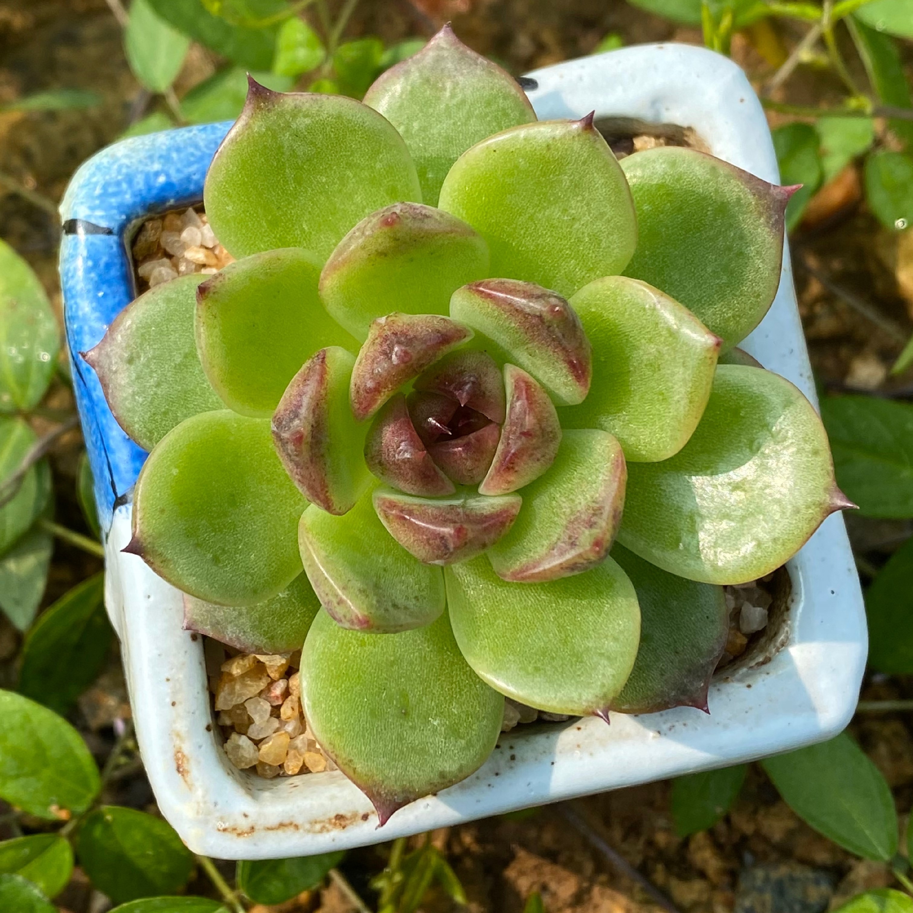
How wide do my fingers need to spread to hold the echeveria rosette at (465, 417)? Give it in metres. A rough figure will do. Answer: My estimate is 0.07 m.
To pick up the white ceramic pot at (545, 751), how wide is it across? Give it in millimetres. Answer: It measures about 87 mm.
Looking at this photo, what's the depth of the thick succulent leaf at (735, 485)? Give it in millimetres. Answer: The depth is 138 mm.
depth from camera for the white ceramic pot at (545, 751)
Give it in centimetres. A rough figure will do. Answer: It's about 15 cm away.
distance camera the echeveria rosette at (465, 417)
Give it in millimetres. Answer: The echeveria rosette at (465, 417) sits about 141 mm away.
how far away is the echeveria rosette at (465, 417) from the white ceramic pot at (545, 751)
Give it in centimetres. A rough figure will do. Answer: Estimated: 4 cm.
